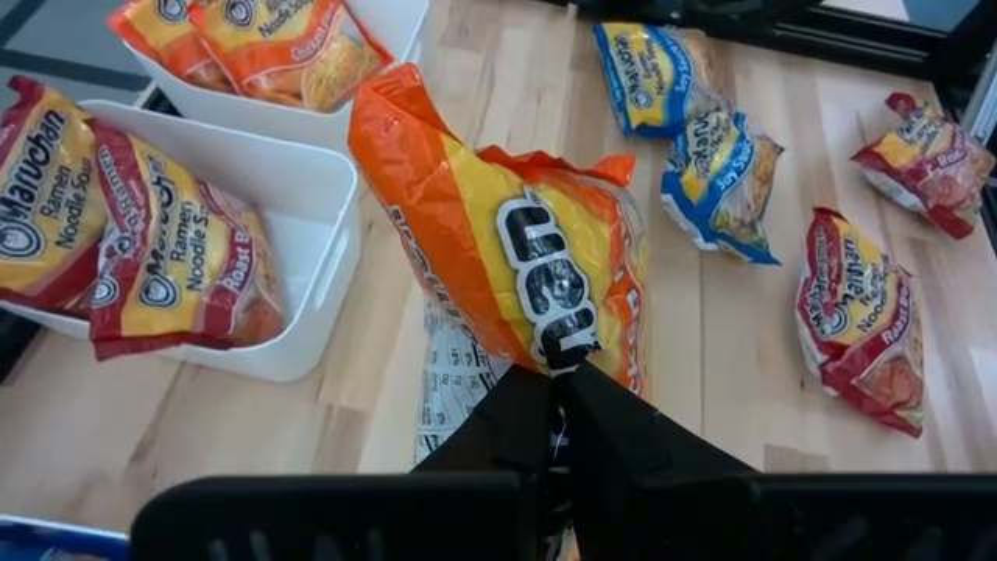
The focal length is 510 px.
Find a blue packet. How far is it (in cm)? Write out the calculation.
Position in the image: (718, 178)
Opposite edges: (718, 249), (724, 112)
Span in the image = √((724 − 718)² + (249 − 112)²) = 137 px
Physical span ≈ 10.9 cm
Depth = focal length × physical span ÷ span in the image = 510 × 10.9 ÷ 137 = 40.6 cm
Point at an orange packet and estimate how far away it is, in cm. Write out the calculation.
Position in the image: (296, 52)
Opposite edges: (214, 56), (390, 56)
Span in the image = 390 − 214 = 176 px
Physical span ≈ 12.9 cm
Depth = focal length × physical span ÷ span in the image = 510 × 12.9 ÷ 176 = 37.4 cm
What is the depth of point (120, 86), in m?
1.39
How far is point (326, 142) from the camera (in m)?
0.38
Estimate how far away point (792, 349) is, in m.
0.38
